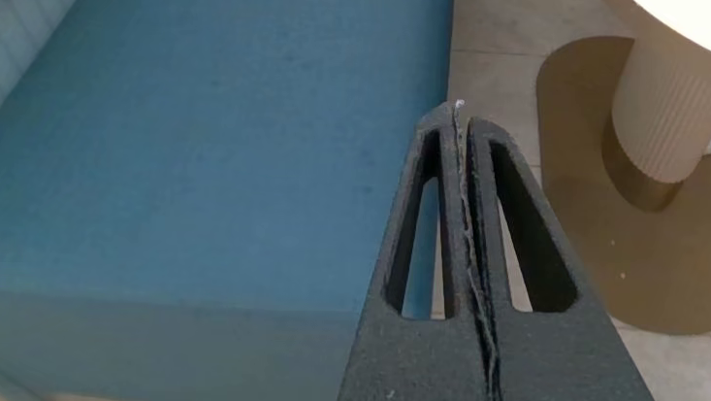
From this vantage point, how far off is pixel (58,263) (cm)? 63.3
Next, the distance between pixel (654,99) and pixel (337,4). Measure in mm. 556
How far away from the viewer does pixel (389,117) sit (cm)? 71.6
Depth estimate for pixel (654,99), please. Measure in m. 1.015
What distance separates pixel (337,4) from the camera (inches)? 33.3
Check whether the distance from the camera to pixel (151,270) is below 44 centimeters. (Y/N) N.
